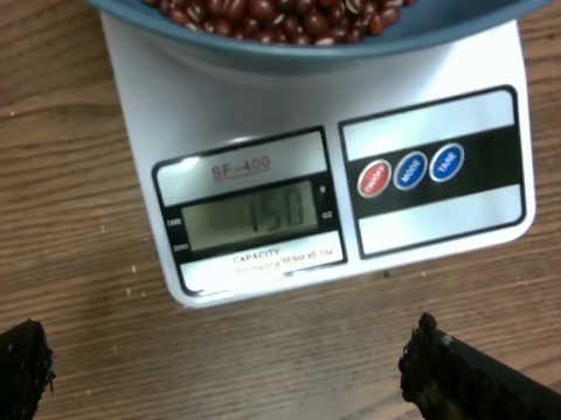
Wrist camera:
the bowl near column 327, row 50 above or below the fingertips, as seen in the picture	above
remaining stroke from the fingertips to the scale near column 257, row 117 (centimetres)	7.5
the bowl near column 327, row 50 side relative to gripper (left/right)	right
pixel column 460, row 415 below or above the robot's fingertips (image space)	below
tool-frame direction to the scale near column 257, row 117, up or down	up
